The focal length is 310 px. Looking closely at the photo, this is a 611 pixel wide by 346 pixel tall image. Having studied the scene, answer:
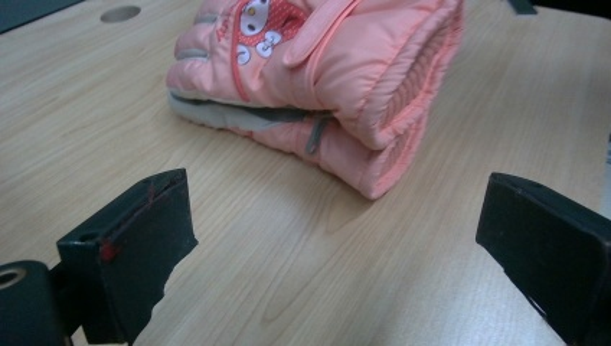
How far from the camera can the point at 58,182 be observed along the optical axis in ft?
0.711

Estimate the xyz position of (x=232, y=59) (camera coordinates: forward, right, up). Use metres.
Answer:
(0.191, -0.044, 0.069)

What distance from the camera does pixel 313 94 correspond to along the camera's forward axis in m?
0.162

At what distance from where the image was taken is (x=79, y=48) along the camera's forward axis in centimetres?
34.2

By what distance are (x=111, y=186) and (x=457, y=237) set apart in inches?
8.76

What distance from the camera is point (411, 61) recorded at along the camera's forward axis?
0.143 m

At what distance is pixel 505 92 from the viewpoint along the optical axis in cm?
25.4

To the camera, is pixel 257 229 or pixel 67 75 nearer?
pixel 257 229

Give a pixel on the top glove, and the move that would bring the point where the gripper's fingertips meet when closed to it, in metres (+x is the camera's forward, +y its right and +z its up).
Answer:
(324, 72), offset (0.041, 0.000, 0.056)

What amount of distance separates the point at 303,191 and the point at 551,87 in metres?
0.228

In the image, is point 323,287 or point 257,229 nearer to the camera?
point 323,287

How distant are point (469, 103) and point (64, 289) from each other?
27.1cm

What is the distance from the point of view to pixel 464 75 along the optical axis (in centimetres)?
27.2

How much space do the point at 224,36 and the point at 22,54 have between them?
0.300m

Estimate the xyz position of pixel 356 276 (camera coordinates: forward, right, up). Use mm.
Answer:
(163, 28, -54)

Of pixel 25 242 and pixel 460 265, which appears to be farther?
pixel 25 242

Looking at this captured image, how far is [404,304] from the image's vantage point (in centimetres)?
15.3

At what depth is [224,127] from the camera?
23.7 centimetres
